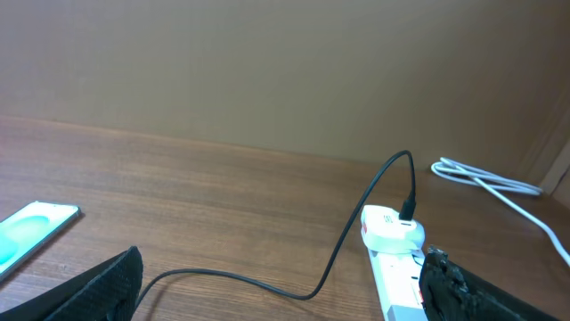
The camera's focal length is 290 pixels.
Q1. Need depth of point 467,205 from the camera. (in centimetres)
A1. Estimated at 51.9 cm.

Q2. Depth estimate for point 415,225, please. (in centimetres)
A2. The camera is 34.3 cm from point 415,225.

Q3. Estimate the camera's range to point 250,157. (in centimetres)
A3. Roughly 59.5 cm from the viewpoint.

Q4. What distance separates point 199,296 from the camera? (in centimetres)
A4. The depth is 29.0 cm.

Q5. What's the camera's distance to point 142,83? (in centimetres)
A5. About 59.8 cm from the camera.

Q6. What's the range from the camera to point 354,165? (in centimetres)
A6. The depth is 61.7 cm.

